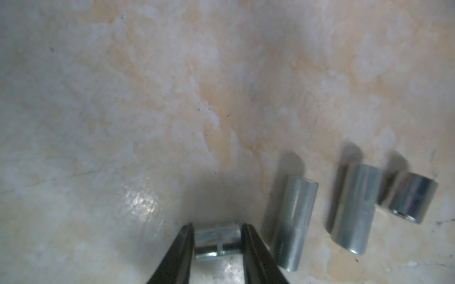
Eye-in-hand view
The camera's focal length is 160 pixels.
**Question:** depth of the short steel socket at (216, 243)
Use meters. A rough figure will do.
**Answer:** approx. 0.09 meters

